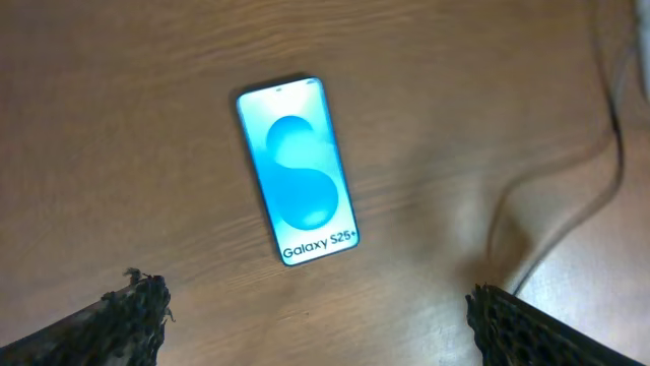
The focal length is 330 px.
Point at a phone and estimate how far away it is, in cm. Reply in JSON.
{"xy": [282, 112], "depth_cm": 28.6}
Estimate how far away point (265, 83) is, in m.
0.290
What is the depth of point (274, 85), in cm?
29.1
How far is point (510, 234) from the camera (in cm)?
35.0
